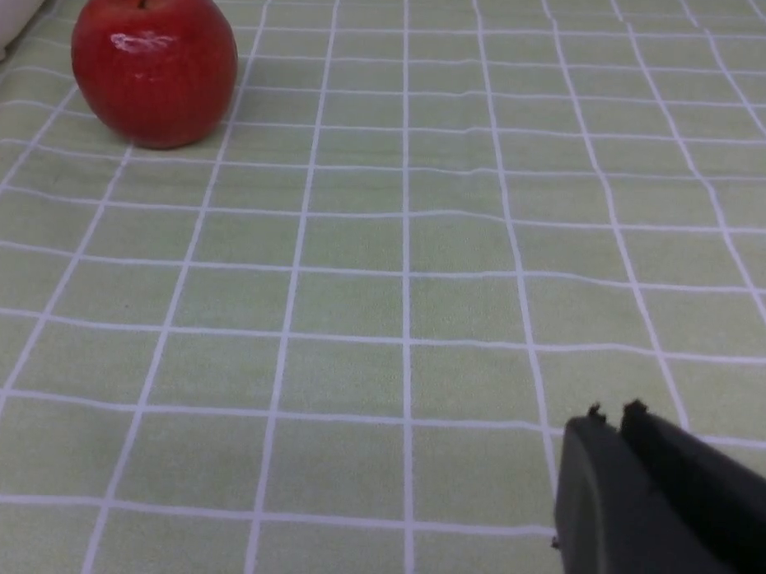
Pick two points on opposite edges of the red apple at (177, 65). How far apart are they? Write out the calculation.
Real span: about 7.9 cm
Edges: (72, 65), (236, 65)
Apparent span = 236 - 72 = 164 px
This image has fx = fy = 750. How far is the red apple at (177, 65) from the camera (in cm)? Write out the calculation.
Depth = focal length * real span / apparent span = 750 * 7.9 / 164 = 36.1 cm
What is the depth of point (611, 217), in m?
0.34
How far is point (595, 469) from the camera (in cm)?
9.4
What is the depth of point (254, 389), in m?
0.27
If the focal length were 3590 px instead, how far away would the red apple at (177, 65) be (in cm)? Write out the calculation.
Depth = focal length * real span / apparent span = 3590 * 7.9 / 164 = 172.9 cm
